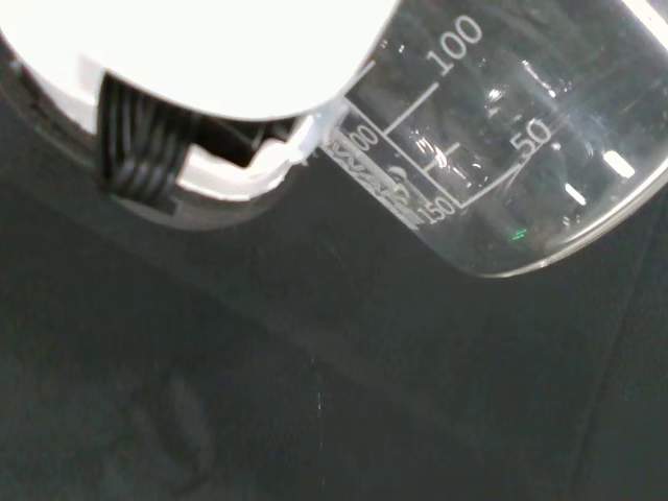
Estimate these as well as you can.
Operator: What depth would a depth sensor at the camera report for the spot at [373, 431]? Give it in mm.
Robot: 292
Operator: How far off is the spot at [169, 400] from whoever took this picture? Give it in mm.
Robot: 251
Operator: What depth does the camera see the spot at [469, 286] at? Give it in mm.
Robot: 324
